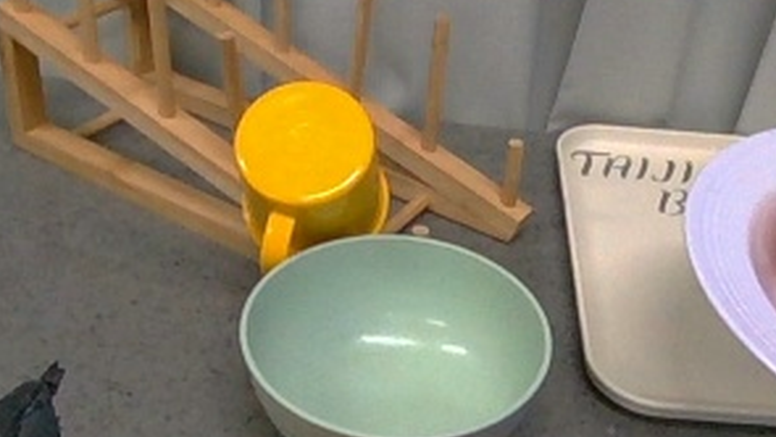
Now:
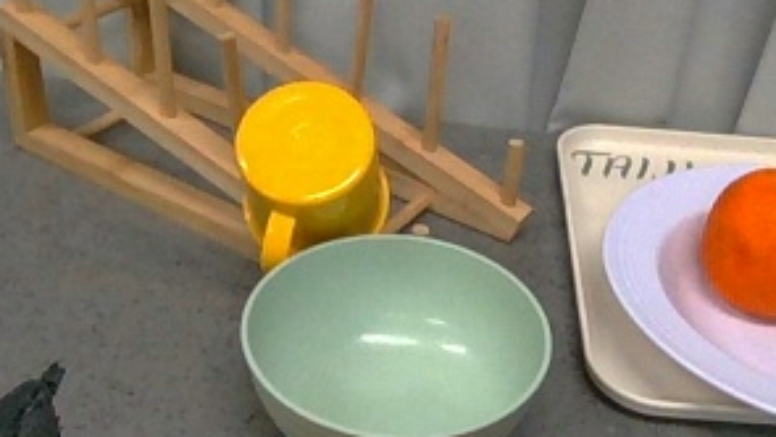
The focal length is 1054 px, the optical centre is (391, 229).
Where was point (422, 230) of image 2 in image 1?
[421, 230]
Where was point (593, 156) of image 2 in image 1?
[593, 156]
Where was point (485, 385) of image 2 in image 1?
[485, 386]
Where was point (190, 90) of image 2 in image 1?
[189, 90]
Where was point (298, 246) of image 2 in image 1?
[297, 246]
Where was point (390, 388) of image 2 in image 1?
[390, 389]
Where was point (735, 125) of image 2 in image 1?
[734, 125]
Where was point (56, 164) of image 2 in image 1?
[55, 164]
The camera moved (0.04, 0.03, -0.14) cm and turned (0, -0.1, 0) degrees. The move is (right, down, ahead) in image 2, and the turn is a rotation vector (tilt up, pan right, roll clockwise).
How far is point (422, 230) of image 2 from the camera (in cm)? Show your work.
Same point in image 1: (421, 230)
Lens distortion: small
Without the rotation = (421, 230) rotated by (0, 0.1, 0) degrees = (423, 230)
Disparity in x = 423 - 422 = 1 px, too small to triangulate
Depth ≈ 63.3 cm
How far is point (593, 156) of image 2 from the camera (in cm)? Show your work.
Same point in image 1: (593, 156)
Lens distortion: small
Without the rotation = (593, 156) rotated by (0, 0.1, 0) degrees = (595, 156)
Disparity in x = 595 - 593 = 2 px, too small to triangulate
Depth ≈ 71.7 cm
